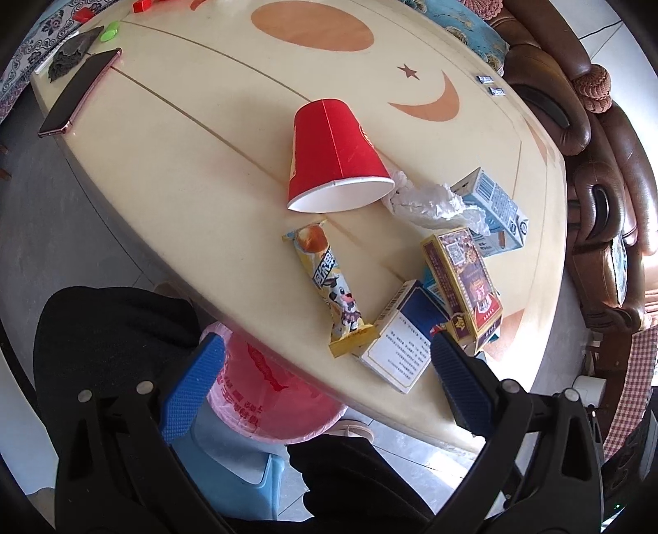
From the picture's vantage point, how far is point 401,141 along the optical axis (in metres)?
0.261

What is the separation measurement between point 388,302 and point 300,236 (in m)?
0.101

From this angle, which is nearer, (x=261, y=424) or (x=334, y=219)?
(x=334, y=219)

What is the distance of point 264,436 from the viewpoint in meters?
0.349

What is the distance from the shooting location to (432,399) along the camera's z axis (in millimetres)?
227

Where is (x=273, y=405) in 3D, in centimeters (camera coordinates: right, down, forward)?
(-11.9, 29.9, 46.7)

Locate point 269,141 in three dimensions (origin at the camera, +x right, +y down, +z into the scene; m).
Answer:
(-0.058, -0.118, 0.219)

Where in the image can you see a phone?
(78, 95)

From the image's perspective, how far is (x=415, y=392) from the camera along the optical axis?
223mm

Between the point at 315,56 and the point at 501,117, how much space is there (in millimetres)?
379

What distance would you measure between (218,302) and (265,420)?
338 mm

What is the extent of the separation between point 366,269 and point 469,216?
10.8 cm

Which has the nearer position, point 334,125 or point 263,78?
point 334,125

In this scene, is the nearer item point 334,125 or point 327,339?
point 334,125

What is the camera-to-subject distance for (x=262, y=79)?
227 millimetres

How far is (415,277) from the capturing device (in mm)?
238

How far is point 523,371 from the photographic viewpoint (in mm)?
274

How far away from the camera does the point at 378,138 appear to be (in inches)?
9.97
